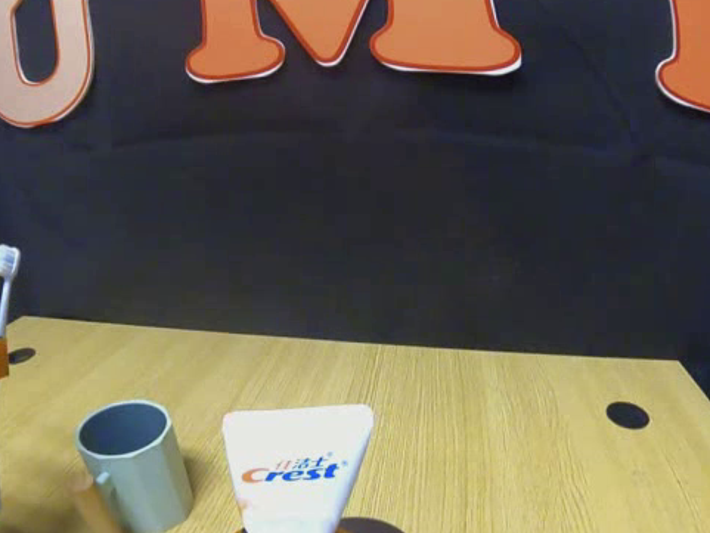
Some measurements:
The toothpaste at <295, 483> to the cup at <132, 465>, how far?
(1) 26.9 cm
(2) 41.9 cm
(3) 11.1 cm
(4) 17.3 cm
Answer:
(1) 26.9 cm
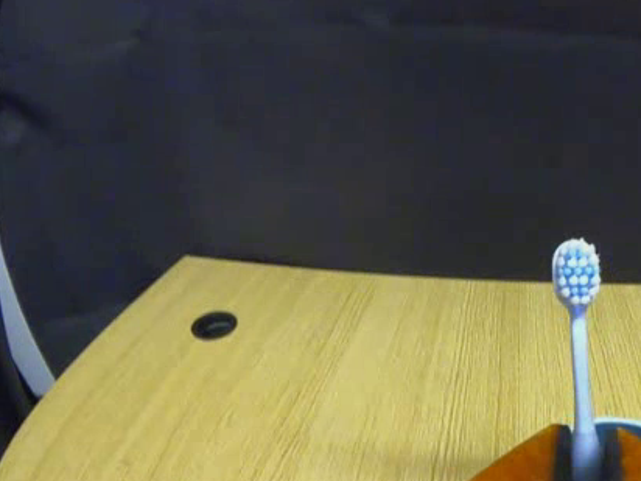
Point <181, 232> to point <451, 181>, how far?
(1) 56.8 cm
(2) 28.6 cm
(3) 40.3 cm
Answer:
(3) 40.3 cm
